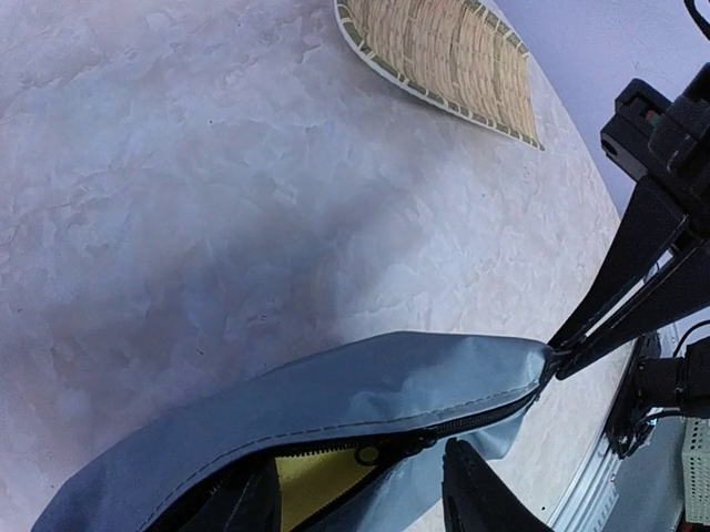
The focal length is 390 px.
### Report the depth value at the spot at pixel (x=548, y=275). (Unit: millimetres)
The camera is 324 mm from the spot at pixel (x=548, y=275).

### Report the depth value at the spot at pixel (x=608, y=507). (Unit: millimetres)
The camera is 337 mm from the spot at pixel (x=608, y=507).

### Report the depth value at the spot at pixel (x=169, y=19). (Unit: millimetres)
The camera is 190 mm from the spot at pixel (x=169, y=19).

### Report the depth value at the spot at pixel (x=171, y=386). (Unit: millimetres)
The camera is 165 mm from the spot at pixel (x=171, y=386).

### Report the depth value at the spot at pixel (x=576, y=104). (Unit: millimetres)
The camera is 432 mm from the spot at pixel (x=576, y=104).

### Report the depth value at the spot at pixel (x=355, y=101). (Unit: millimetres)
The camera is 248 mm from the spot at pixel (x=355, y=101).

